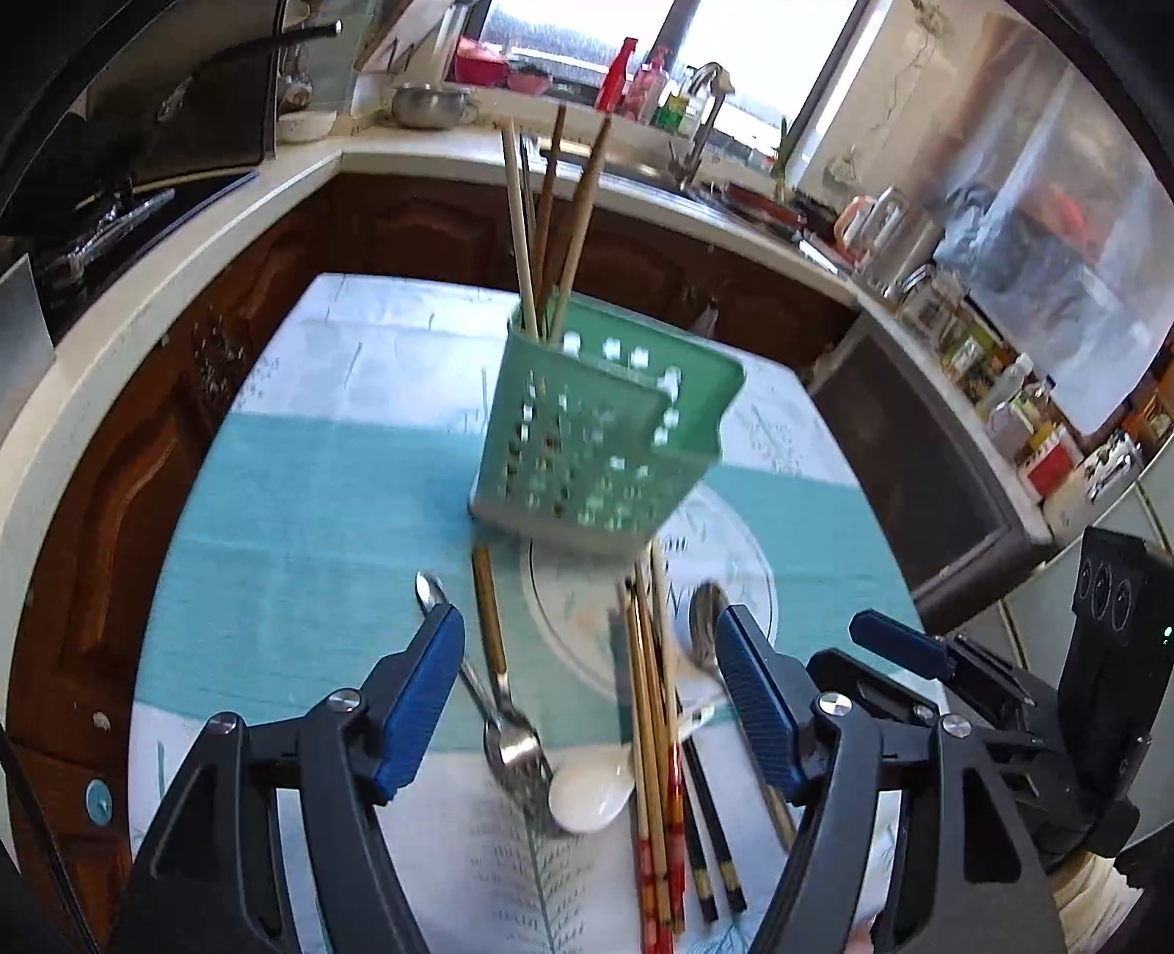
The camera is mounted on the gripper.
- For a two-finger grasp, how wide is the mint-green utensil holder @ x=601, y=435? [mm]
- 120 mm
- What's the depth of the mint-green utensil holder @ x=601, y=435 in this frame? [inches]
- 8.9 in
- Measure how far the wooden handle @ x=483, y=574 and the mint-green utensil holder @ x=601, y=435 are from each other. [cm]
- 10.9 cm
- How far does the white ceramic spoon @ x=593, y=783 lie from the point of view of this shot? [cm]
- 20.6 cm
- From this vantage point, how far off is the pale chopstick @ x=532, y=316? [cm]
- 20.9 cm
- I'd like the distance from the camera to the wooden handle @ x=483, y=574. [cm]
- 26.2 cm
